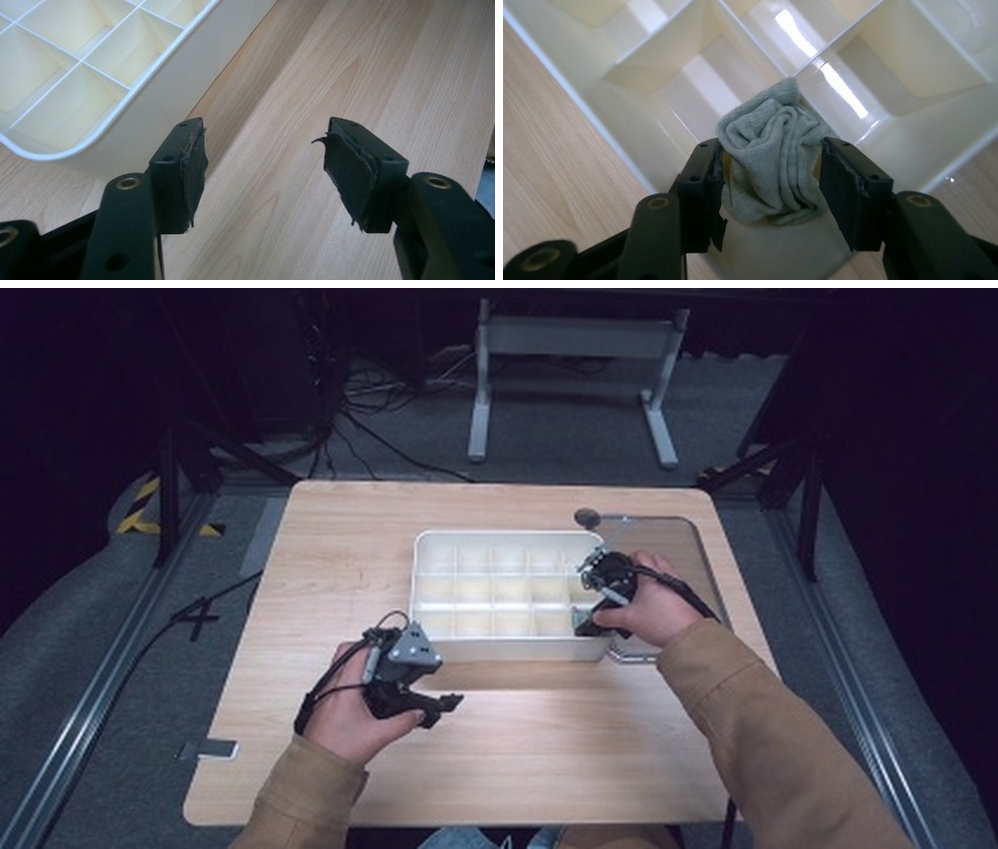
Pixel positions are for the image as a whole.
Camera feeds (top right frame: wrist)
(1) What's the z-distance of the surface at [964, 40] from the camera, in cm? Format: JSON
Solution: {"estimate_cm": 15.0}
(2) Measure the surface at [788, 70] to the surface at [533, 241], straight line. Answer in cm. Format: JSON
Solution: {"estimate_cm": 20.0}
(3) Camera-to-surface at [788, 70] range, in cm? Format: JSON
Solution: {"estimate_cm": 15.7}
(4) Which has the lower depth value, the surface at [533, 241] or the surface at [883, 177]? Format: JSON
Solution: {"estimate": "surface at [883, 177]"}
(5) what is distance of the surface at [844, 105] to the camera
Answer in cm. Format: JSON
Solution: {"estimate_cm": 15.4}
